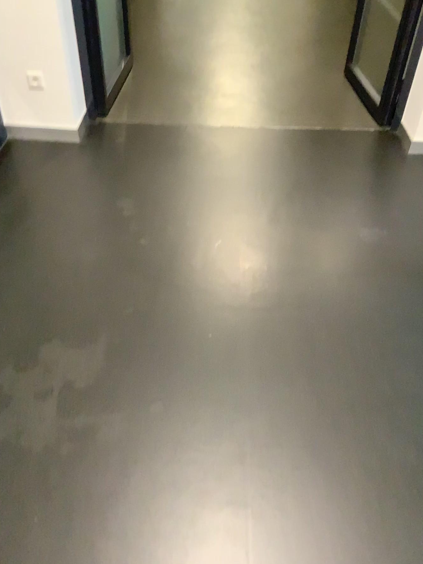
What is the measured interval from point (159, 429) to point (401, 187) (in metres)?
1.86

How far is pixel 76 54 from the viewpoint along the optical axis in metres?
2.72

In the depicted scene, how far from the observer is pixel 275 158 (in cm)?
286

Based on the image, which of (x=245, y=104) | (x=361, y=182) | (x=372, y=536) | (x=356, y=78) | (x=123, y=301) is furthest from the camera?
(x=356, y=78)

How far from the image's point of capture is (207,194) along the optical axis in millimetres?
2554

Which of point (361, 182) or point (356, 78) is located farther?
point (356, 78)

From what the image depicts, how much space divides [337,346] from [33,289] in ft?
3.93

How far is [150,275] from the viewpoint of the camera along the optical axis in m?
2.10

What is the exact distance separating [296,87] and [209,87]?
64cm

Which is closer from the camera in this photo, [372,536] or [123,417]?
[372,536]

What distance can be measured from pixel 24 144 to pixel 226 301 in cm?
167

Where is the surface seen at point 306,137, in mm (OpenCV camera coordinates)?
(582, -885, 3075)

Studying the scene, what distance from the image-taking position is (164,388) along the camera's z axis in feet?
5.52

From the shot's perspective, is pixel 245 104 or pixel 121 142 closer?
pixel 121 142

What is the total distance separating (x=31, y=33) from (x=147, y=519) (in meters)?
2.37

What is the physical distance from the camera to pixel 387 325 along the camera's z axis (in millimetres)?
1922

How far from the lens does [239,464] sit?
4.88ft

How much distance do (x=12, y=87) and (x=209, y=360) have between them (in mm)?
1955

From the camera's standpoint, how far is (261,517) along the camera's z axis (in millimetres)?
1381

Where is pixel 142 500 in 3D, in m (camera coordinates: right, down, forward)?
(-0.19, 0.60, 1.40)

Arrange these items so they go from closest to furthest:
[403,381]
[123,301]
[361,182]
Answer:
[403,381] < [123,301] < [361,182]

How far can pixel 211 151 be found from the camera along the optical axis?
2.92 m

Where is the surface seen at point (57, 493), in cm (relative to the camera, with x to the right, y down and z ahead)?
(-43, 59, 141)
